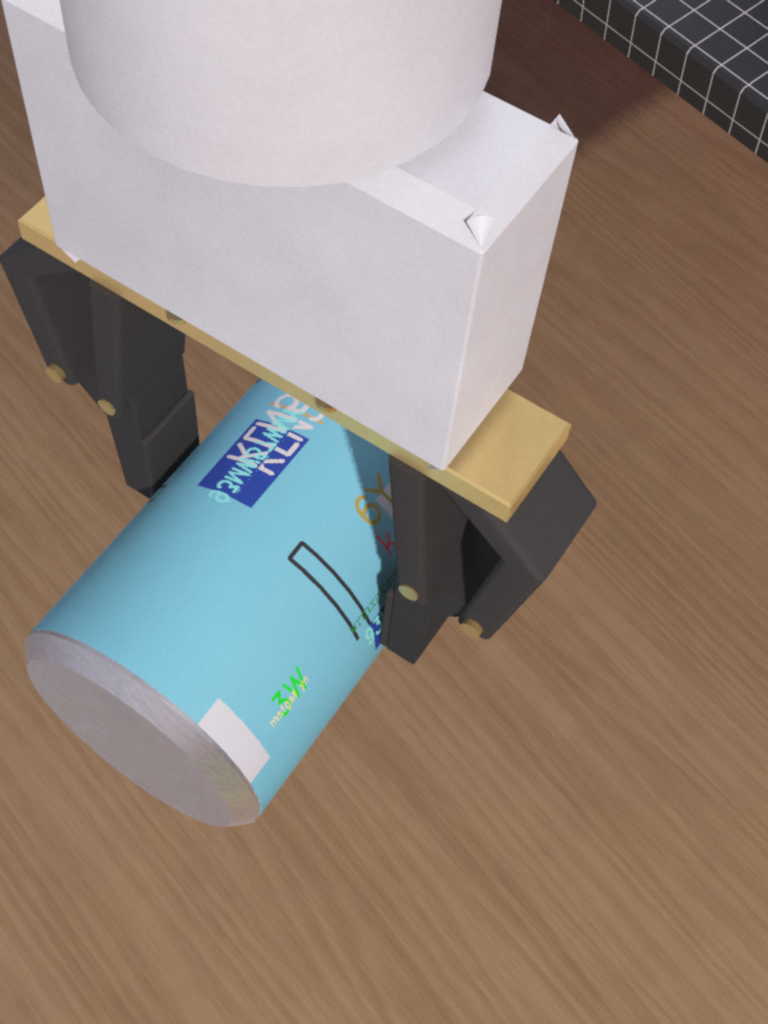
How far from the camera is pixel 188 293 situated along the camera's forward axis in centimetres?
23.5

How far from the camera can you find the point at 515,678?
1.455 m

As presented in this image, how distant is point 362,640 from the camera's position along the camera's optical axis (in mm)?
304

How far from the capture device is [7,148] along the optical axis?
1.848 metres

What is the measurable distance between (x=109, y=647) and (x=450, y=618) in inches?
48.23

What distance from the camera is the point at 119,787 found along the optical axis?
140.4cm

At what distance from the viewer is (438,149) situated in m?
0.187

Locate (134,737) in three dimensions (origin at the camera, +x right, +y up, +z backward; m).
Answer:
(-0.054, -0.049, -0.291)

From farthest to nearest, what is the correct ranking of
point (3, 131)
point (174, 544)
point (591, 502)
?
point (3, 131) > point (174, 544) > point (591, 502)

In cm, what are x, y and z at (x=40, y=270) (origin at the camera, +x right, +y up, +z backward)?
(-6.9, 4.8, -26.8)

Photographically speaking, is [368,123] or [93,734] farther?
[93,734]

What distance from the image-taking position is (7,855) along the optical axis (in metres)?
1.371

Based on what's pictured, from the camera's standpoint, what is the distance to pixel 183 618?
0.280m

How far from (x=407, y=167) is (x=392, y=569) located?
0.136 m

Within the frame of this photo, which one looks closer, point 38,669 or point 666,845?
point 38,669

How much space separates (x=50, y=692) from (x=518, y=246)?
166mm

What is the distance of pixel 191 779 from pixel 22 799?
1.186 metres
